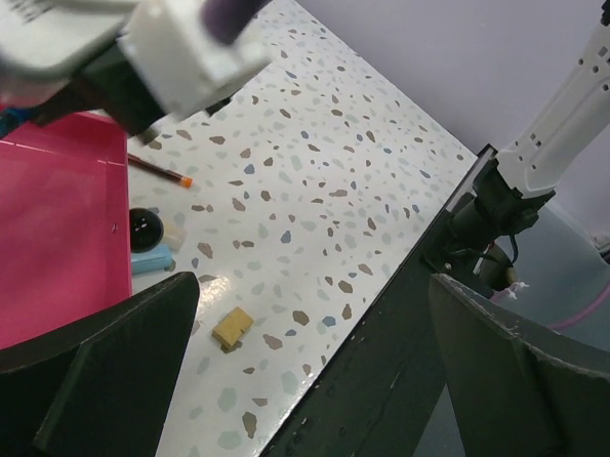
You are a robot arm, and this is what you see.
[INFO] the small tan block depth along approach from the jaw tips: 9 centimeters.
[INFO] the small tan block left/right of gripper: Left.
